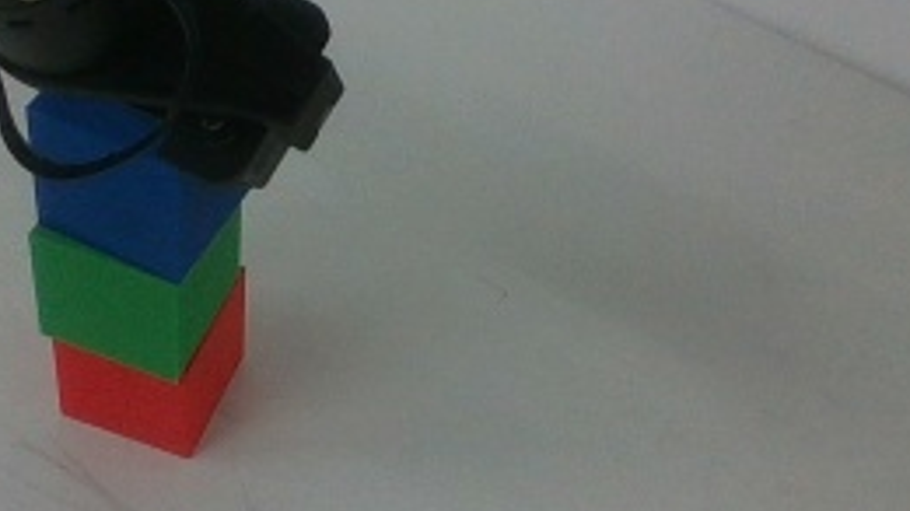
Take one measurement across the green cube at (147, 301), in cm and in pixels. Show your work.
Real span ≈ 6.0 cm
Endpoints: (39, 309), (224, 296)
Span in pixels = √((224 − 39)² + (309 − 296)²) = 185 px
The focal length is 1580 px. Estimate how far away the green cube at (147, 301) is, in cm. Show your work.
Depth = focal length × real span ÷ span in pixels = 1580 × 6.0 ÷ 185 = 51.2 cm
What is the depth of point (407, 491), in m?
0.559
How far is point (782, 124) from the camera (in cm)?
69.2
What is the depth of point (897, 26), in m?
0.692
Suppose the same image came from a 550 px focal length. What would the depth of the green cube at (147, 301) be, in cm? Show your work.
Depth = focal length × real span ÷ span in pixels = 550 × 6.0 ÷ 185 = 17.8 cm
